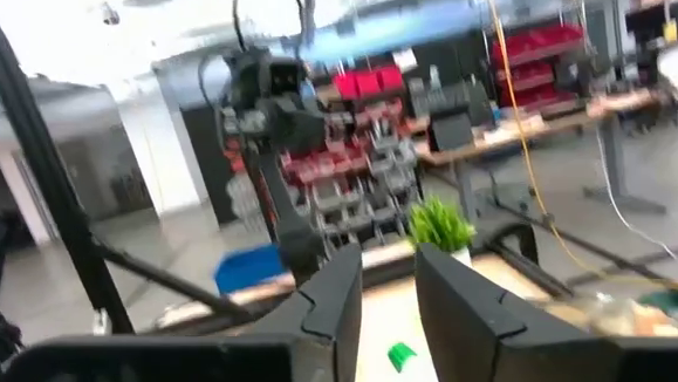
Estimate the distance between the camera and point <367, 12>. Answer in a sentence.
I'd say 4.63m.
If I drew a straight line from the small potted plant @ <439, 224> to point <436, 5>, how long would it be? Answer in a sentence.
My estimate is 4.77m.
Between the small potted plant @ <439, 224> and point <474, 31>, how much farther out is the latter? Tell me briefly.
About 4.08m.
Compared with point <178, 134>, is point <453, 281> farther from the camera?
No.
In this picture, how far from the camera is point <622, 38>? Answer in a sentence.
Its depth is about 4.49m.
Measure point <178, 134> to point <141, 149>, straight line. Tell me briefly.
Close to 0.51m.
